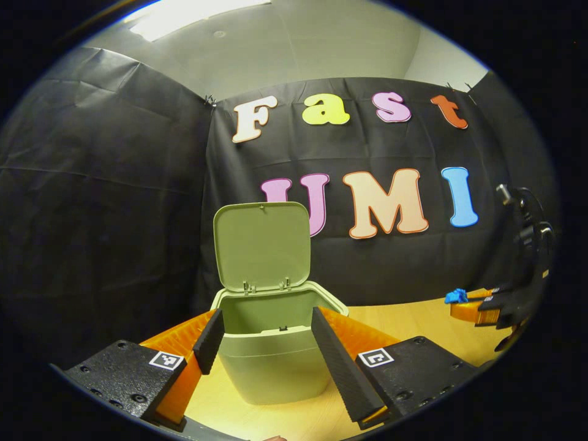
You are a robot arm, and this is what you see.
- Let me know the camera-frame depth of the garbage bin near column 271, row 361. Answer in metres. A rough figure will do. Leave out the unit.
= 0.21
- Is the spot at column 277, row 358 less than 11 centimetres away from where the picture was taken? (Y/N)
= N.
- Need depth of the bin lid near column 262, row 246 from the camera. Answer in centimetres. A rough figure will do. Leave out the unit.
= 37
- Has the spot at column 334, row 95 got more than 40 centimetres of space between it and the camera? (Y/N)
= Y.
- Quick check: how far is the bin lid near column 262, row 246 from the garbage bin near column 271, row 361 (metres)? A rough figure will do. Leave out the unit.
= 0.24
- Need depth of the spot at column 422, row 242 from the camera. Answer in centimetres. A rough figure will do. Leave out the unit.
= 66
